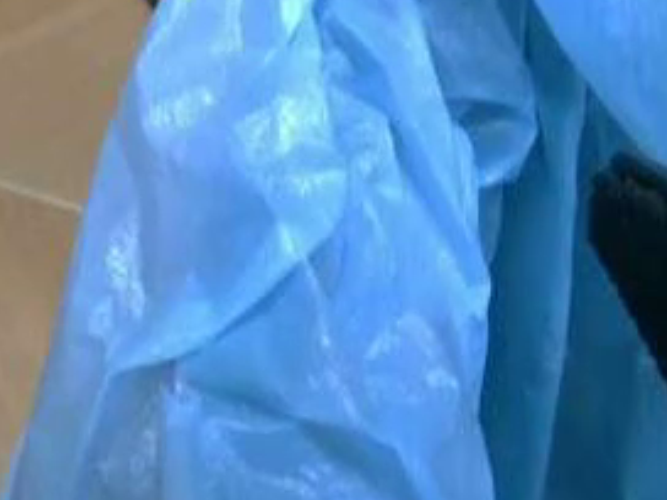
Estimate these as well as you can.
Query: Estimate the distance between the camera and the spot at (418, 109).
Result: About 16.3 centimetres.
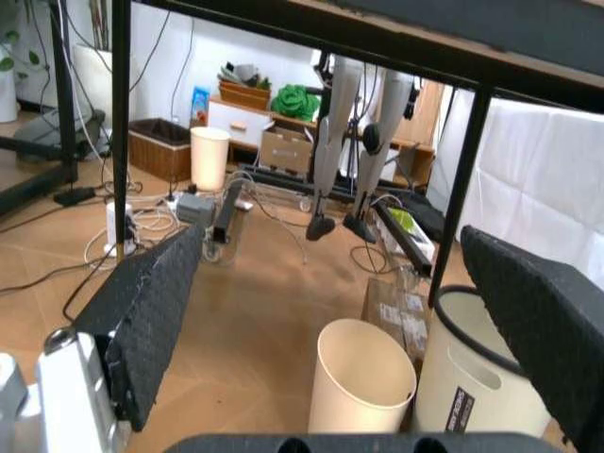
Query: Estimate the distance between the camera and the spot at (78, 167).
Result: About 183.8 centimetres.
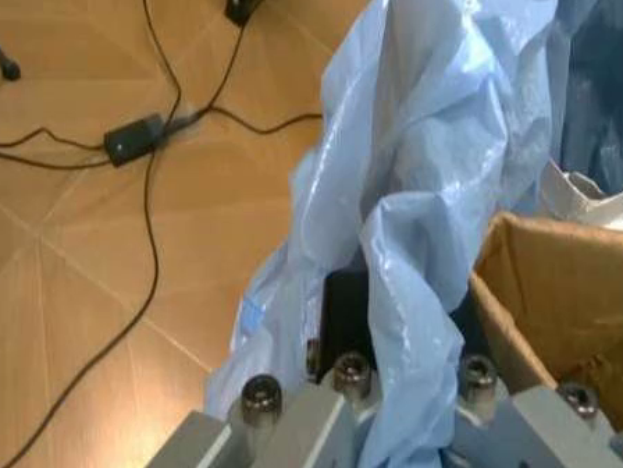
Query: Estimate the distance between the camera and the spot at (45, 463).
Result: About 77.2 centimetres.
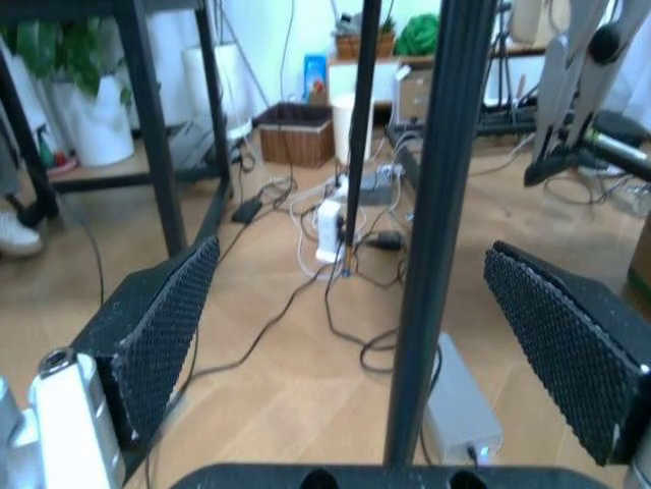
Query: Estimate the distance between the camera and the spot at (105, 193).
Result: About 182.0 centimetres.
